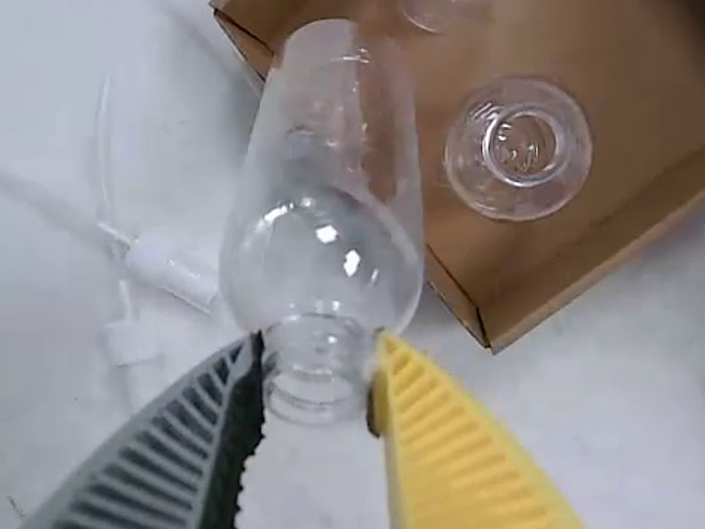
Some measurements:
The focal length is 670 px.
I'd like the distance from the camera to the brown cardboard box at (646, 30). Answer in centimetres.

About 25.8 centimetres.

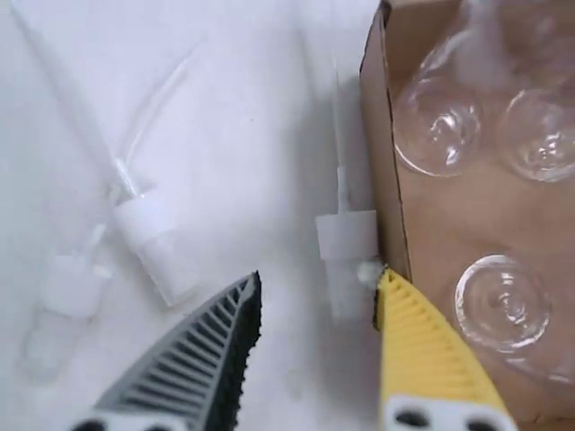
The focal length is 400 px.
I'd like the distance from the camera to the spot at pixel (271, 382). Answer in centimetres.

About 16.4 centimetres.

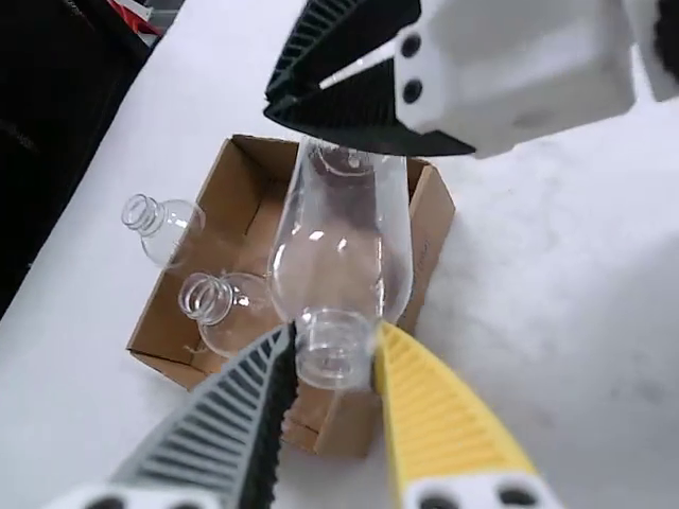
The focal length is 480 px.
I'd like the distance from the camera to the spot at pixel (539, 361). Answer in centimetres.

About 24.0 centimetres.

